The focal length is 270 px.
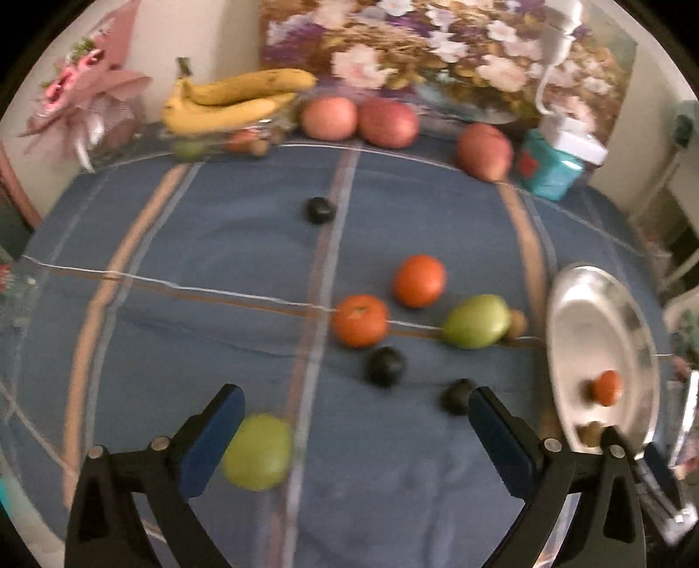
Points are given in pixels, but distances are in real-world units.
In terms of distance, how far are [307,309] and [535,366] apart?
0.198 m

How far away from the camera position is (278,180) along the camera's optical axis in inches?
10.19

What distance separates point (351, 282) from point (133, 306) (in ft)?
0.658

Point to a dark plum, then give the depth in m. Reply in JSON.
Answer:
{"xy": [455, 395], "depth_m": 0.164}

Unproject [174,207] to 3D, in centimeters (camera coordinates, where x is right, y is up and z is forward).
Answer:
(-20.0, 11.1, 23.7)

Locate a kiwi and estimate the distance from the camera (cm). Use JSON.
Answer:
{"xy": [518, 322], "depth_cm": 18.3}

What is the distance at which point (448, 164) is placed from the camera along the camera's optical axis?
11.85 inches

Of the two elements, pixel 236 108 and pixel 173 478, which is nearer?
pixel 173 478

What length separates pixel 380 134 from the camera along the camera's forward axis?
0.928ft

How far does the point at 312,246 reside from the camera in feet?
0.732

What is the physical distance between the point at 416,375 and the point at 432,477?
0.246 feet

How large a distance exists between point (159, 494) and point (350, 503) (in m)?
0.136

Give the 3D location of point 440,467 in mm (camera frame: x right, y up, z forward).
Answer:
(60, -110, 154)

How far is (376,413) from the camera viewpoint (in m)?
0.168

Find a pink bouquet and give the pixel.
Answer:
(87, 100)

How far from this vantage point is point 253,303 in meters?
0.196

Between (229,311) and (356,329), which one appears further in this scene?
(229,311)

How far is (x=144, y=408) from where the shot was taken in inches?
5.87

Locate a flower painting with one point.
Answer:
(436,55)

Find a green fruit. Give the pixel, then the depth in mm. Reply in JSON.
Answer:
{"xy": [258, 451], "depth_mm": 125}

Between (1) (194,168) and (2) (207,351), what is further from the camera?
(1) (194,168)

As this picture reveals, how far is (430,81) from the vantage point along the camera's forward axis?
0.265 meters
